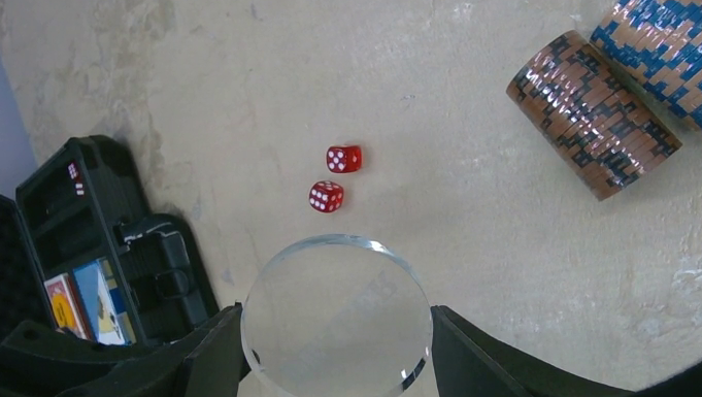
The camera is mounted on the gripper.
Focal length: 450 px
What is the depth value of the brown-and-blue roll? Roughly is fine. Reply in plain English. 16 centimeters, roughly.
Okay, pixel (411, 229) versus pixel (691, 77): which one's closer to the camera? Reply in plain English. Pretty sure it's pixel (691, 77).
is the brown-and-black roll more distant from the lens than pixel (166, 221)
Answer yes or no. no
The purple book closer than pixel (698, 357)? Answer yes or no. This image doesn't seem to have a purple book in it.
